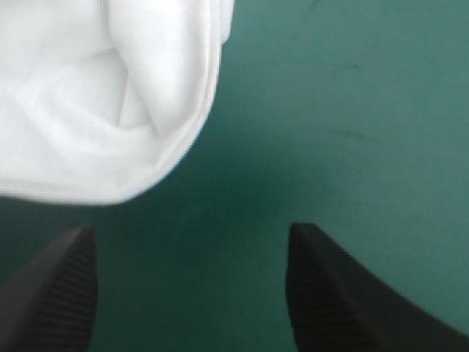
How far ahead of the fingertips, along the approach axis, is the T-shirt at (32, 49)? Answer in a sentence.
In the pointing direction, the distance still to close between the jaws and the T-shirt at (32, 49) is 5.7 centimeters.

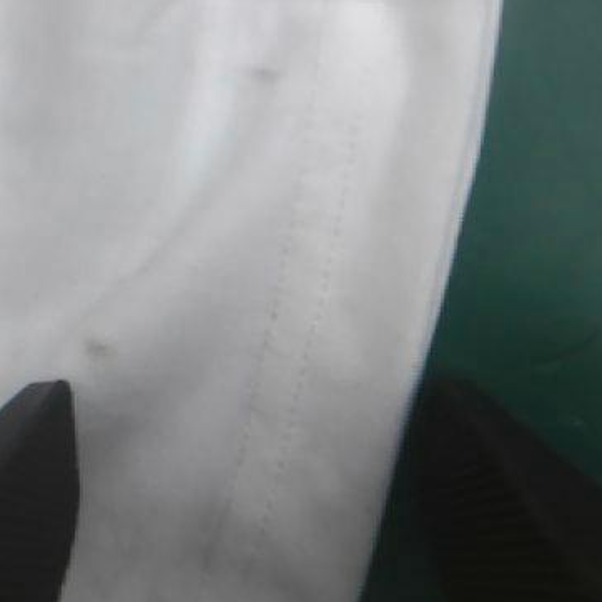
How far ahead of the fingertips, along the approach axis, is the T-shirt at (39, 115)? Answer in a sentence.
In the pointing direction, the distance still to close between the jaws and the T-shirt at (39, 115) is 2.3 centimeters.

